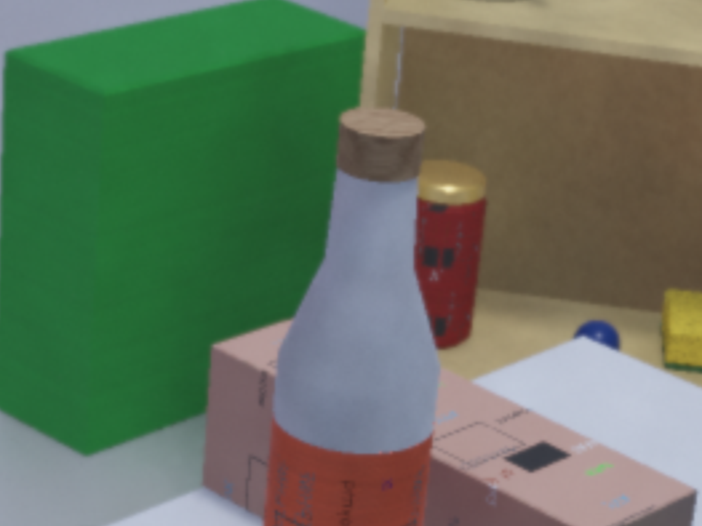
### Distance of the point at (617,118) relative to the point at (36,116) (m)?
0.600

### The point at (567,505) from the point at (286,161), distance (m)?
1.606

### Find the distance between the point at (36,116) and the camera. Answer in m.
2.445

